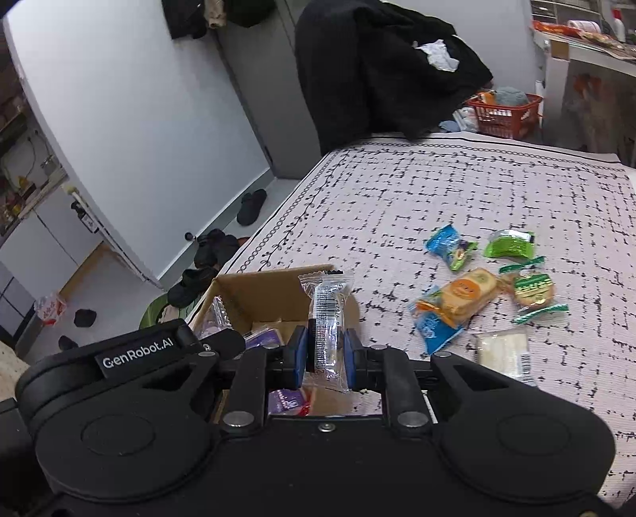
Input: How far do you reckon the barcode located at (328, 314) is from the bench located at (457, 191), in cm? Just the number.
Output: 37.6
Input: What's the camera depth reading for the red basket located at (505, 113), in cm? Just the number.
Output: 46.4
Input: how much behind the barcode located at (328, 314) is pixel (321, 226)
Answer in cm. Just the number.
Output: 34.0
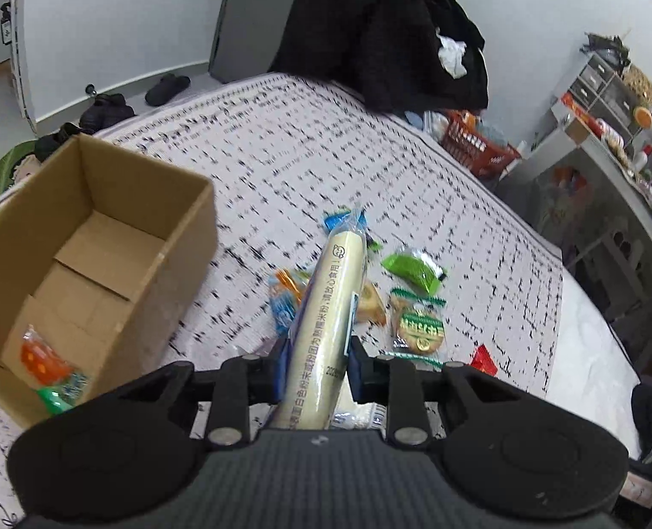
Input: How far do you reckon pixel (560, 122) is from the green-edged wrapper located at (418, 329), in cm? Just the number.
Output: 46.9
Input: What's the camera depth reading for the green-edged wrapper located at (418, 329), in cm? Just the number.
Output: 27.5
Input: how much behind pixel (305, 501) is the long cream roll located at (329, 320)
Answer in cm. Just the number.
Output: 8.9
